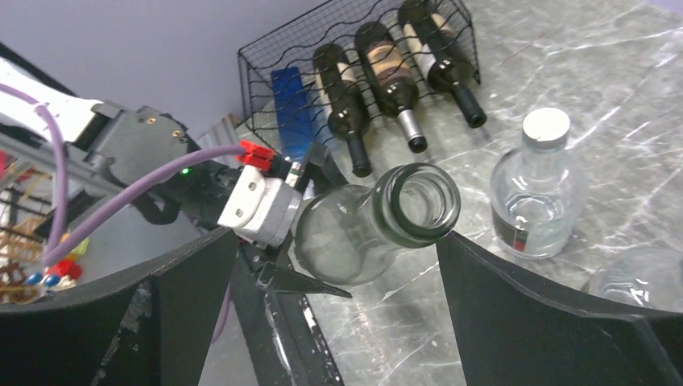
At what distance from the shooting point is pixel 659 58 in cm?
50.2

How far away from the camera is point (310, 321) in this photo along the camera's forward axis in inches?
20.85

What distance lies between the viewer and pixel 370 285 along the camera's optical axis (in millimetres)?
519

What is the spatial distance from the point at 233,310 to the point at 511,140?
52.4 cm

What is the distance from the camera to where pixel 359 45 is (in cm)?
65.0

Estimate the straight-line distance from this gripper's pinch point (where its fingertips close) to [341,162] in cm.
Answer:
49.4

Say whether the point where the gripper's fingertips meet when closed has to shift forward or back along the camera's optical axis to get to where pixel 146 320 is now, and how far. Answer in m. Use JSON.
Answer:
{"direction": "back", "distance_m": 0.063}

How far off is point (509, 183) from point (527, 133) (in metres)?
0.09

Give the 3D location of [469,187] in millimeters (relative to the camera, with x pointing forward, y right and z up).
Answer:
(525, 184, 6)

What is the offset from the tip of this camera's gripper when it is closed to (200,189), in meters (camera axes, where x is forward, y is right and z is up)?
(0.167, -0.127, 0.021)

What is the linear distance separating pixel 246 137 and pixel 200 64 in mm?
171

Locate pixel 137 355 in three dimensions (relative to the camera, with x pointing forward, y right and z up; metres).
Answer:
(0.082, -0.050, -0.039)

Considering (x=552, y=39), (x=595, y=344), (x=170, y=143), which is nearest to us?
(x=595, y=344)

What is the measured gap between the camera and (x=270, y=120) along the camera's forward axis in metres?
0.75

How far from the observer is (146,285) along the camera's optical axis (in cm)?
8.6

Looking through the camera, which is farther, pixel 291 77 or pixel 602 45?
pixel 291 77

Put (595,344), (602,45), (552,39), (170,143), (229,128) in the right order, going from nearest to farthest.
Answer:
(595,344), (170,143), (602,45), (552,39), (229,128)

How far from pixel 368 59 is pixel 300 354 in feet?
1.62

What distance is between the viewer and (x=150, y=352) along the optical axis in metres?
0.09

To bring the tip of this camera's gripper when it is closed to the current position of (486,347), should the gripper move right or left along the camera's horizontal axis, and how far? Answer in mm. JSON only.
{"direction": "right", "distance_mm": 44}

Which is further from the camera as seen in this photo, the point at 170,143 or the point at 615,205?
the point at 615,205

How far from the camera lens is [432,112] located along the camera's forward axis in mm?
609

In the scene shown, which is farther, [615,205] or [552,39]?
[552,39]

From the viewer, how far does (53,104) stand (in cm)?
34.1

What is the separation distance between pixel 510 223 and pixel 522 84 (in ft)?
1.00

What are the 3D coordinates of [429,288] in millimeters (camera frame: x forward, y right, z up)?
(486, 114, -135)

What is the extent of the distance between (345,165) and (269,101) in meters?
0.28
